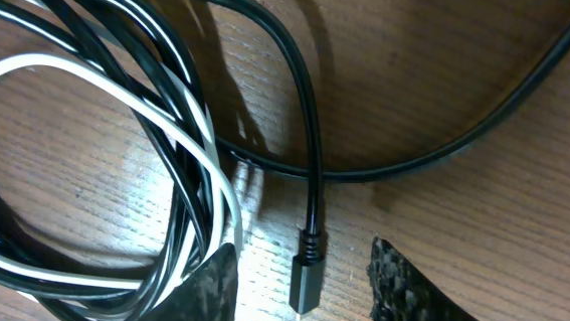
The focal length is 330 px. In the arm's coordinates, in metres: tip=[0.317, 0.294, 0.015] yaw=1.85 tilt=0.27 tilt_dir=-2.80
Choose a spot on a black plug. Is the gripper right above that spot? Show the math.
Black plug: pixel (308, 263)
Where the gripper would land: (297, 260)
Error right in the picture: about 0.003 m
Error up in the picture: about -0.001 m
Picture right, in the arm's axes = (cos(yaw), sin(yaw)) = (cos(1.85), sin(1.85)) = (-0.276, 0.961)
Picture up, in the arm's axes = (-sin(yaw), cos(yaw)) = (-0.961, -0.276)
Move = error right * picture right + error up * picture up = 0.003 * (-0.276, 0.961) + (-0.001) * (-0.961, -0.276) = (0.000, 0.003) m
Target = tip + move = (0.317, 0.294) + (0.000, 0.003) = (0.317, 0.297) m
Distance to move = sqrt(0.000^2 + 0.003^2) = 0.003 m
Lined up (within 0.02 m)? 0.003 < 0.02, so yes
